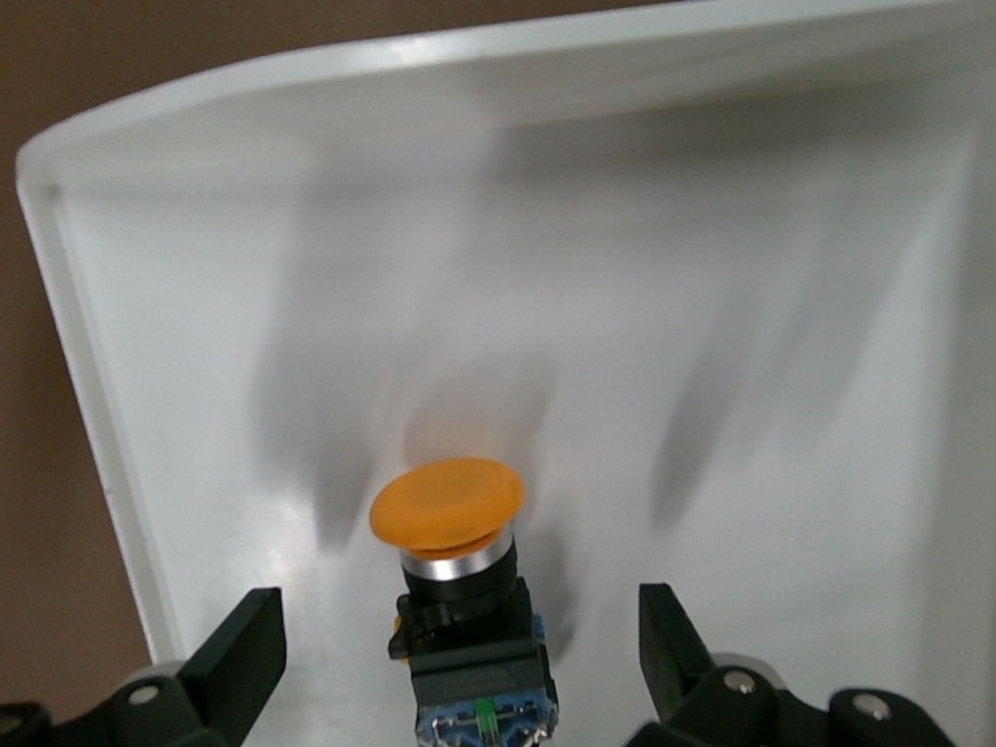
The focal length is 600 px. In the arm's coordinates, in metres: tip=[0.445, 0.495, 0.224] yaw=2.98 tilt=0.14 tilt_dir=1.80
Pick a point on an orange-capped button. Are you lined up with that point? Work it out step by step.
Orange-capped button: at (452, 543)
Where the gripper would land: (462, 595)
Offset right in the image ≈ -0.002 m
Offset up in the image ≈ 0.029 m
Image right, in the arm's axes = (cos(yaw), sin(yaw)) = (cos(2.98), sin(2.98)) = (-0.987, 0.161)
Image up, in the arm's axes = (-sin(yaw), cos(yaw)) = (-0.161, -0.987)
Move = offset right × image right + offset up × image up = -0.002 × (-0.987, 0.161) + 0.029 × (-0.161, -0.987) = (-0.003, -0.029) m
Target = tip + move = (0.445, 0.495) + (-0.003, -0.029) = (0.442, 0.466) m
Length of the move = √((-0.003)² + (-0.029)²) = 0.029 m
Lined up (within 0.02 m)? 0.029 ≥ 0.02, so no
